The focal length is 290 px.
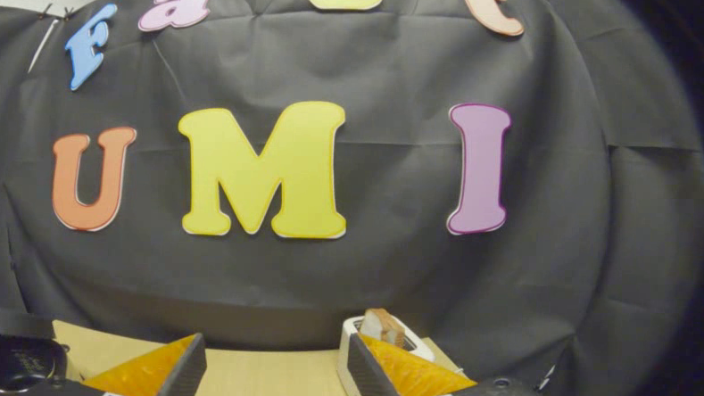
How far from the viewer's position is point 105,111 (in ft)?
1.69

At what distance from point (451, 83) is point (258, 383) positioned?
906mm

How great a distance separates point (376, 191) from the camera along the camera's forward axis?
0.60 m

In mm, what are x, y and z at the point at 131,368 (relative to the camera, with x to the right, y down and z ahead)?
(-84, 80, 69)

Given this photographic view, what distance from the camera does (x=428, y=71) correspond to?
634 mm

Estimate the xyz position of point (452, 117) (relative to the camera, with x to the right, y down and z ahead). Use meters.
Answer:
(0.237, -0.205, 0.599)

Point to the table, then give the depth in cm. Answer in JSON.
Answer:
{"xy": [279, 384], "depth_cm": 48.0}

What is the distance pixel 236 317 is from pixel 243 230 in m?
0.24

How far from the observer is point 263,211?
1.857 feet

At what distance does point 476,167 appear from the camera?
0.61 m

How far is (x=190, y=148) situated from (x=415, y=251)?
1.849 feet

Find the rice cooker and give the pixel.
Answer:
(12, 362)

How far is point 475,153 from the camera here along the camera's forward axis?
1.998ft

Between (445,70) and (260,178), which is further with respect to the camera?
(445,70)

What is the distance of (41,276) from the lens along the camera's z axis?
0.44 metres

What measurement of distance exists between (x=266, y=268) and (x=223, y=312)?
0.17m

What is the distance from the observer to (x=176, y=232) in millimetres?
539

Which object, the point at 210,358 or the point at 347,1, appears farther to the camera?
the point at 347,1
